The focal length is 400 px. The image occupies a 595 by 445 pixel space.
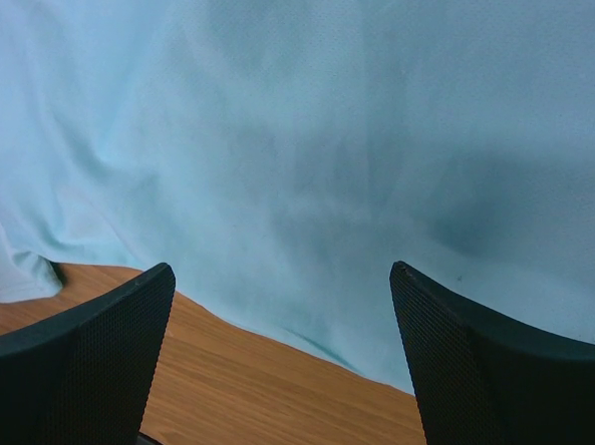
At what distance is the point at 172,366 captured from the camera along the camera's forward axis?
30.0cm

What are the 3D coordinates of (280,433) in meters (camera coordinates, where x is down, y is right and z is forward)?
(0.147, -0.012, 0.275)

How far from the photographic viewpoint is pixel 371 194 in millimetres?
174

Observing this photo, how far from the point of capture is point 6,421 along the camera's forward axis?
64mm

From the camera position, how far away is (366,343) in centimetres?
20.9

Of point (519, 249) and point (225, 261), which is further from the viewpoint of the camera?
point (225, 261)

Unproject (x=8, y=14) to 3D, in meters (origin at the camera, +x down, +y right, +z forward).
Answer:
(-0.122, -0.169, 0.226)

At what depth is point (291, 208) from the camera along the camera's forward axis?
0.641 feet

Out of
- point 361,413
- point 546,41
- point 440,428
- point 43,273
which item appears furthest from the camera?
point 43,273

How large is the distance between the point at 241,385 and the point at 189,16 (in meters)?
0.227

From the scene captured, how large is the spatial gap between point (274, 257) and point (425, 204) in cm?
8.5

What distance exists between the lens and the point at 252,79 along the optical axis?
177mm

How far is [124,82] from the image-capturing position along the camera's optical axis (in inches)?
8.19

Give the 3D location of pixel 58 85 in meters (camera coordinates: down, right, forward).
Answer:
(-0.082, -0.143, 0.231)

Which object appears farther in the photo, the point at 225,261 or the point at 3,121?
the point at 3,121

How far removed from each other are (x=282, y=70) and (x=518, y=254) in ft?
0.406

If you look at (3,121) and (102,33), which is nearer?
(102,33)

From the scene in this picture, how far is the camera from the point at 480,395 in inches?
3.09

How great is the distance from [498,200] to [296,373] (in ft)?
0.513

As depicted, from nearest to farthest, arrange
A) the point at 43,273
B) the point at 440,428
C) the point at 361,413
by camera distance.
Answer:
the point at 440,428 < the point at 361,413 < the point at 43,273

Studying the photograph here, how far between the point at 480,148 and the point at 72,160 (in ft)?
0.783

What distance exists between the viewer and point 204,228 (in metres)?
0.227

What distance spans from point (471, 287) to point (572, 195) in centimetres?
5.4
